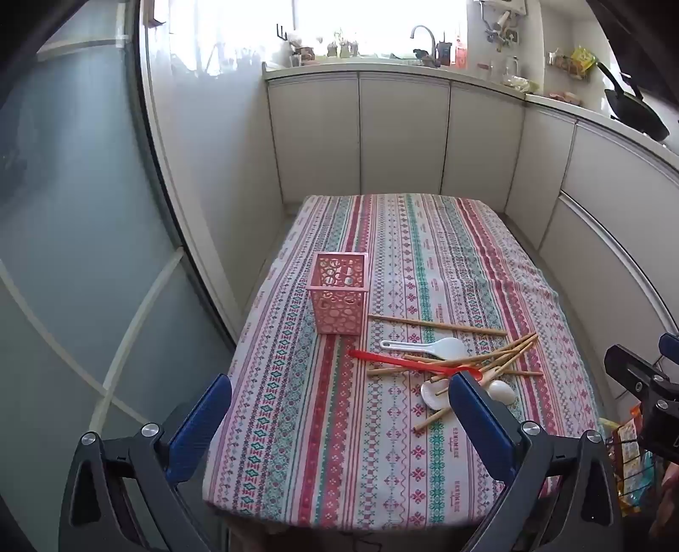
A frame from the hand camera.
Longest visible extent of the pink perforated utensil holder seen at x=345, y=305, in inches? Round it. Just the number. 5
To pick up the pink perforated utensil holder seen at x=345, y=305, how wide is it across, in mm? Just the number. 73
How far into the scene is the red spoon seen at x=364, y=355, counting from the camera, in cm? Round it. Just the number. 37
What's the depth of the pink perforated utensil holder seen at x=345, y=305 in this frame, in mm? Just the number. 346
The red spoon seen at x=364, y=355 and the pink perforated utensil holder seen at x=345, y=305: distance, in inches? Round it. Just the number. 3
